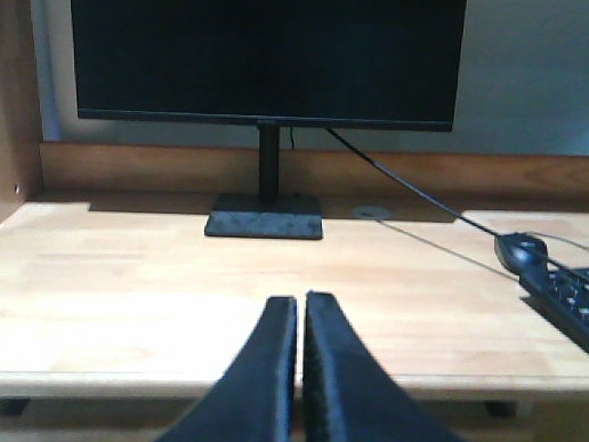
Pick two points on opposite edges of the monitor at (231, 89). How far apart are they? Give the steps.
Actual size ≈ 53.4 cm
Opposite edges: (75, 89), (456, 89)
Size in the image = 456 - 75 = 381 px
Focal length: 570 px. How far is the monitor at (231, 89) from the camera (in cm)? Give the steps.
Distance = focal length * actual size / size in the image = 570 * 53.4 / 381 = 79.9 cm
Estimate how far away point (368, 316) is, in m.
0.620
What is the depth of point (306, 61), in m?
0.797
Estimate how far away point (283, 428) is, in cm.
7.2
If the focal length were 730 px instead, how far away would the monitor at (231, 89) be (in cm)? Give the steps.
Distance = focal length * actual size / size in the image = 730 * 53.4 / 381 = 102.3 cm
